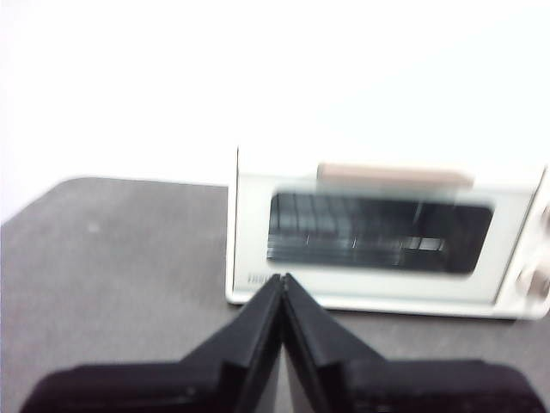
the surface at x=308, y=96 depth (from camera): 71 cm
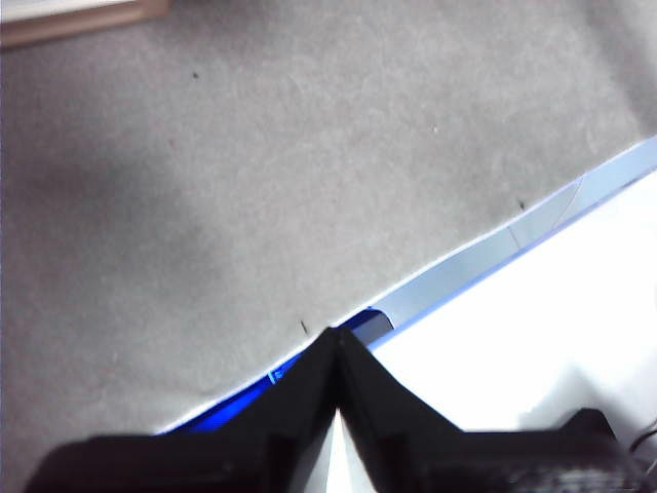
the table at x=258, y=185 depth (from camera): 31 cm
